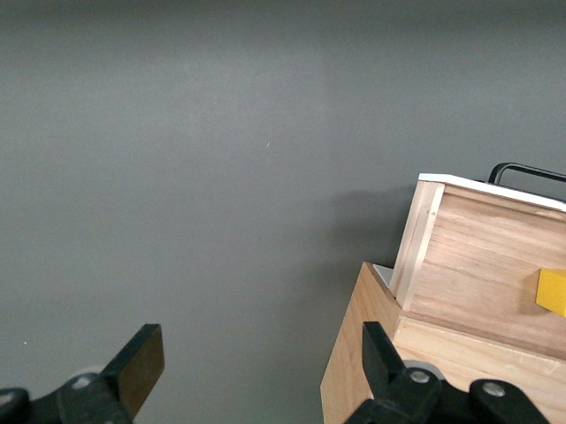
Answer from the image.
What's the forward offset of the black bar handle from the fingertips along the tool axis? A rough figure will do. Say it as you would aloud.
twenty-five centimetres
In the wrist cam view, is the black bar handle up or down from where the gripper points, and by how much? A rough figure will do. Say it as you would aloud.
nine centimetres up
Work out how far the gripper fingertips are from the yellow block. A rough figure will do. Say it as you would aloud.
forty-four centimetres
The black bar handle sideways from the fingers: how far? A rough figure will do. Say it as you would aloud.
twenty-six centimetres to the right
